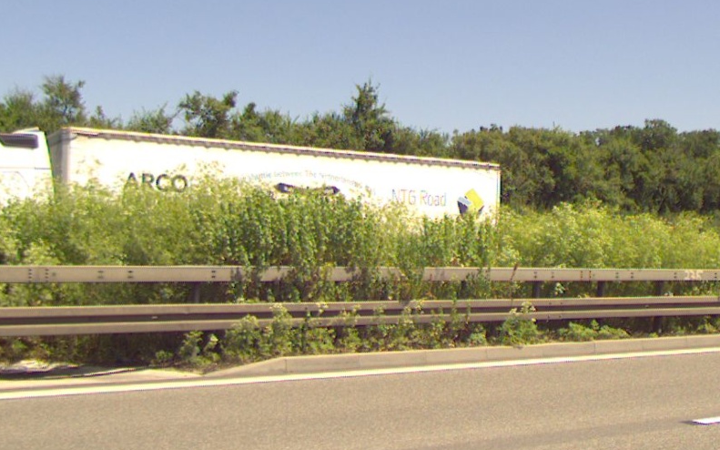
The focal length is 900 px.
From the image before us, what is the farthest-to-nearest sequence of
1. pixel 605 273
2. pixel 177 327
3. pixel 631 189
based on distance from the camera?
pixel 631 189 > pixel 605 273 > pixel 177 327

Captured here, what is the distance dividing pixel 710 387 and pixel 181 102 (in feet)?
103

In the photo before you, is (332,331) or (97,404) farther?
(332,331)

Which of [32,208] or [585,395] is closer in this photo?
[585,395]

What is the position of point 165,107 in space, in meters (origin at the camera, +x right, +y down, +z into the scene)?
(-8.28, -4.77, 38.39)

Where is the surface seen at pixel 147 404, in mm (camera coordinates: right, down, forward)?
(-1877, 1526, 7912)

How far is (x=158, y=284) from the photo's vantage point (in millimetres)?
10986

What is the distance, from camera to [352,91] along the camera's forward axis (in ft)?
140

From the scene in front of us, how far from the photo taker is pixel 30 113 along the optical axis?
3466cm

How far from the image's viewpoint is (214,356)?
1052 cm

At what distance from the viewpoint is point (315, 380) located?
9.55 m

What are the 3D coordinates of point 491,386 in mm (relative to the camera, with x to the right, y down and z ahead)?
(1381, 1622, 9323)

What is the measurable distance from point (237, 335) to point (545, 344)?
450 centimetres

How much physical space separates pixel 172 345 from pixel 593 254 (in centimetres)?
690

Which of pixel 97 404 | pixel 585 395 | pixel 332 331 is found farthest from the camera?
pixel 332 331

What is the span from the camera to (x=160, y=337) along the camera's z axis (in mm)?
11265

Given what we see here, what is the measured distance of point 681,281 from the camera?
1513 centimetres

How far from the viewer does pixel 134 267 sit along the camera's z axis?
1037 centimetres

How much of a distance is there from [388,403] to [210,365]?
112 inches

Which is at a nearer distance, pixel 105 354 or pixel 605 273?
pixel 105 354

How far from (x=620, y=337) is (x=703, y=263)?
276cm

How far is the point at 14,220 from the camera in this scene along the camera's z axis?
36.1ft

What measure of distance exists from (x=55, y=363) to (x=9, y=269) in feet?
4.54
